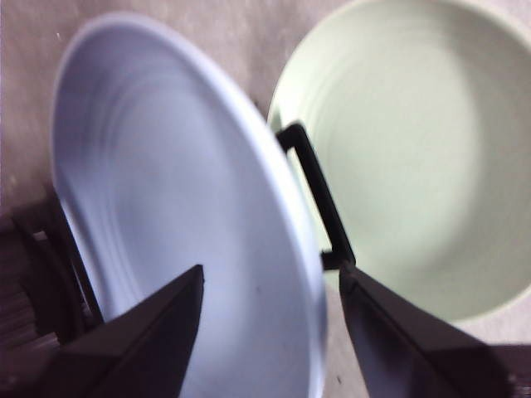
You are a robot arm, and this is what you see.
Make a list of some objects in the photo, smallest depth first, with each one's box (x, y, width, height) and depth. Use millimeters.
pale green bowl: [269, 0, 262, 320], 228 mm
black plastic handle: [276, 124, 80, 145], 259 mm

